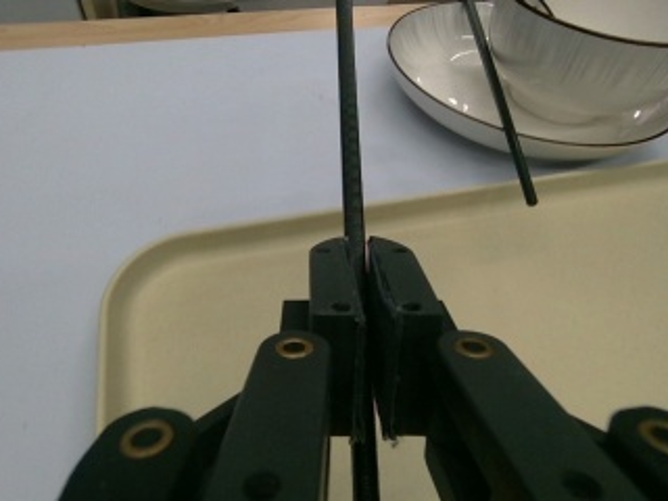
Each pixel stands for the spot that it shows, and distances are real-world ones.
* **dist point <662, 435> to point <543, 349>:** 14 centimeters.
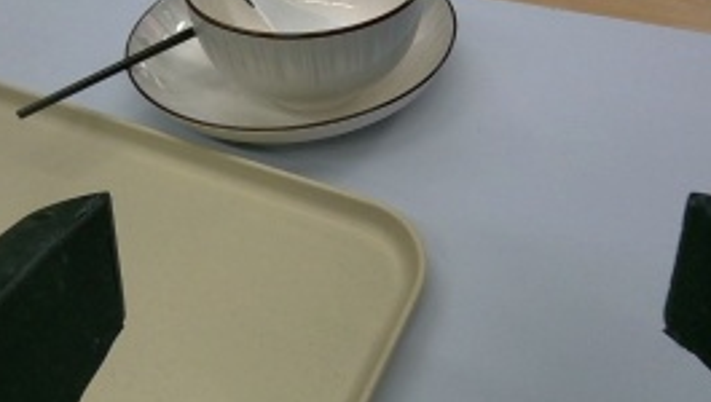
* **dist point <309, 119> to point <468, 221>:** 9 centimeters.
